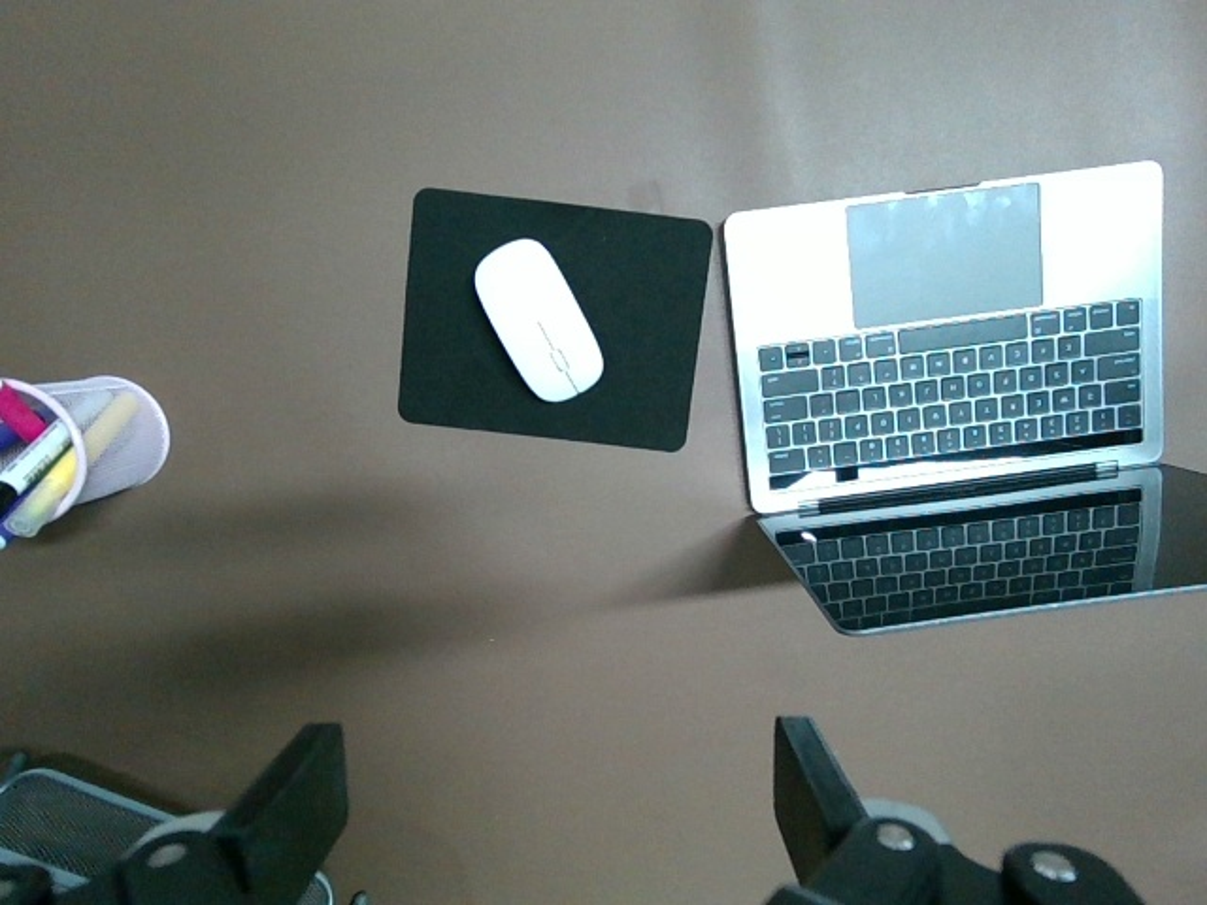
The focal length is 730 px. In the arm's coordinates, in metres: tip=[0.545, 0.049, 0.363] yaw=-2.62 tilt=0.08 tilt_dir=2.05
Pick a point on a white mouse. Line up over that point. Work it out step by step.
White mouse: pixel (525, 296)
Going straight down, the gripper lands at: (597, 460)
Offset right in the image ≈ -0.045 m
Offset up in the image ≈ 0.115 m
Image right, in the arm's axes = (cos(yaw), sin(yaw)) = (cos(-2.62), sin(-2.62)) = (-0.867, -0.498)
Image up, in the arm's axes = (-sin(yaw), cos(yaw)) = (0.498, -0.867)
Move = offset right · image right + offset up · image up = -0.045 · (-0.867, -0.498) + 0.115 · (0.498, -0.867) = (0.096, -0.077) m
Goal = tip + move = (0.545, 0.049) + (0.096, -0.077) = (0.641, -0.028) m
Length of the move = √(0.096² + (-0.077)²) = 0.123 m
Lined up before the move (within 0.02 m)? 0.123 ≥ 0.02, so no
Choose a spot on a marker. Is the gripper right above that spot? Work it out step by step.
Marker: pixel (31, 513)
Going straight down, the gripper lands at: (597, 460)
Offset right in the image ≈ -0.312 m
Offset up in the image ≈ -0.002 m
Image right, in the arm's axes = (cos(yaw), sin(yaw)) = (cos(-2.62), sin(-2.62)) = (-0.867, -0.498)
Image up, in the arm's axes = (-sin(yaw), cos(yaw)) = (0.498, -0.867)
Move = offset right · image right + offset up · image up = -0.312 · (-0.867, -0.498) + (-0.002) · (0.498, -0.867) = (0.270, 0.157) m
Goal = tip + move = (0.545, 0.049) + (0.270, 0.157) = (0.815, 0.206) m
Length of the move = √(0.270² + 0.157²) = 0.312 m
Lined up (within 0.02 m)? 0.312 ≥ 0.02, so no
